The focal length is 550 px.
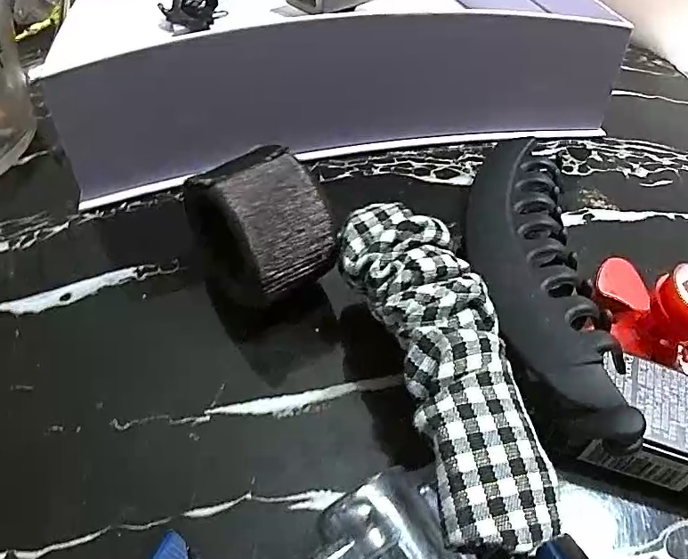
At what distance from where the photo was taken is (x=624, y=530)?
0.114m

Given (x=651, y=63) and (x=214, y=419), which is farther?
(x=651, y=63)

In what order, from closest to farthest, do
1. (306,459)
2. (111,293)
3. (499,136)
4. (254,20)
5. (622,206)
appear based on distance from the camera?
1. (306,459)
2. (111,293)
3. (622,206)
4. (499,136)
5. (254,20)

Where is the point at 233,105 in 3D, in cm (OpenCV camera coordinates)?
(-3.8, -6.2, 18.3)

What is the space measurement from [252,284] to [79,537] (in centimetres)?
7.9

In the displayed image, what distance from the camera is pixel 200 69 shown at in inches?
6.64

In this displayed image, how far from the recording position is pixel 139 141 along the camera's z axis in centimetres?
18.2

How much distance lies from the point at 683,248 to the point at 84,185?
0.228 m

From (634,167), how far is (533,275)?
0.412ft

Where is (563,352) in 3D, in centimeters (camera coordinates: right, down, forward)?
(5.0, 1.5, 11.6)

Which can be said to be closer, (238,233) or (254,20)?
(238,233)

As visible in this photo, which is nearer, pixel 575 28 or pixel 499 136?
pixel 575 28

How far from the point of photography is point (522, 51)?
0.190m

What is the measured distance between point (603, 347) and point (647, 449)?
0.027m

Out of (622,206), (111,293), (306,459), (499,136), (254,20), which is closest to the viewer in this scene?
(306,459)

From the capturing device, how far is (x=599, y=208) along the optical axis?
0.640 feet

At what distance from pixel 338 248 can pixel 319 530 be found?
71mm

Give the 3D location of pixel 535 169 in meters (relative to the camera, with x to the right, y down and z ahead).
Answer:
(0.064, -0.039, 0.175)

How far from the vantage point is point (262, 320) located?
157 millimetres

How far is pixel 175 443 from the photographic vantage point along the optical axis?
0.131 m

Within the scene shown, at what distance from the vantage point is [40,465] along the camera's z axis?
0.414 feet

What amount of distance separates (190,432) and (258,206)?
60 millimetres

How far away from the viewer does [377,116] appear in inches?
7.95
